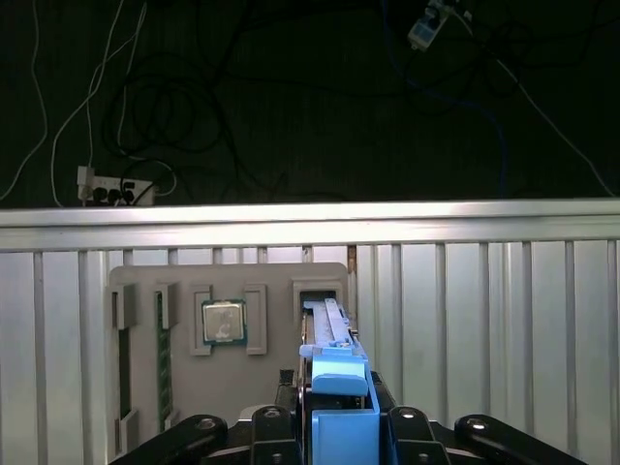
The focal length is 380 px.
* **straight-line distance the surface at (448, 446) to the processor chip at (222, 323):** 24 centimetres
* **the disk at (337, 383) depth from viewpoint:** 13 centimetres
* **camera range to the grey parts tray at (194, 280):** 33 centimetres
